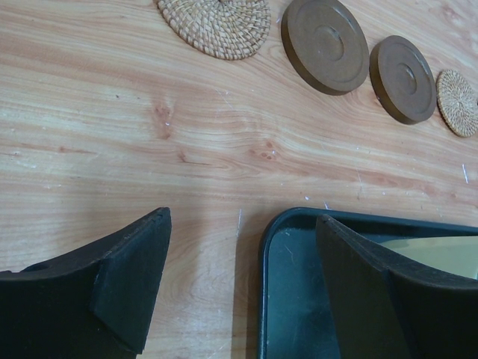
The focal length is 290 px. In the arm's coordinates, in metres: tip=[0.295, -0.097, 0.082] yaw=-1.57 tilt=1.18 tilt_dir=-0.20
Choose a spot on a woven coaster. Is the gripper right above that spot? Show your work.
Woven coaster: pixel (457, 97)
Going straight down, the gripper lands at: (198, 229)
Error right in the picture ≈ 0.355 m
Error up in the picture ≈ 0.206 m
Picture right, in the arm's axes = (cos(yaw), sin(yaw)) = (cos(-1.57), sin(-1.57)) = (0.001, -1.000)
Picture up, in the arm's axes = (-sin(yaw), cos(yaw)) = (1.000, 0.001)
Move = error right × picture right + error up × picture up = 0.355 × (0.001, -1.000) + 0.206 × (1.000, 0.001) = (0.206, -0.355) m
Goal = tip + move = (0.295, -0.097) + (0.206, -0.355) = (0.501, -0.452) m
Distance to move = √(0.206² + (-0.355)²) = 0.410 m
Lined up (within 0.02 m)? 0.410 ≥ 0.02, so no
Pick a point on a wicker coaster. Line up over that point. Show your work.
Wicker coaster: pixel (226, 29)
Going straight down, the gripper lands at: (198, 229)
Error right in the picture ≈ 0.008 m
Error up in the picture ≈ 0.167 m
Picture right, in the arm's axes = (cos(yaw), sin(yaw)) = (cos(-1.57), sin(-1.57)) = (0.001, -1.000)
Picture up, in the arm's axes = (-sin(yaw), cos(yaw)) = (1.000, 0.001)
Move = error right × picture right + error up × picture up = 0.008 × (0.001, -1.000) + 0.167 × (1.000, 0.001) = (0.167, -0.008) m
Goal = tip + move = (0.295, -0.097) + (0.167, -0.008) = (0.462, -0.105) m
Distance to move = √(0.167² + (-0.008)²) = 0.167 m
Lined up before moving (within 0.02 m)? 0.167 ≥ 0.02, so no
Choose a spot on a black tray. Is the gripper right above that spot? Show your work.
Black tray: pixel (296, 323)
Going straight down, the gripper lands at: (198, 229)
Error right in the picture ≈ 0.087 m
Error up in the picture ≈ -0.069 m
Picture right, in the arm's axes = (cos(yaw), sin(yaw)) = (cos(-1.57), sin(-1.57)) = (0.001, -1.000)
Picture up, in the arm's axes = (-sin(yaw), cos(yaw)) = (1.000, 0.001)
Move = error right × picture right + error up × picture up = 0.087 × (0.001, -1.000) + (-0.069) × (1.000, 0.001) = (-0.069, -0.087) m
Goal = tip + move = (0.295, -0.097) + (-0.069, -0.087) = (0.226, -0.184) m
Distance to move = √((-0.069)² + (-0.087)²) = 0.111 m
Lined up (within 0.02 m)? 0.111 ≥ 0.02, so no
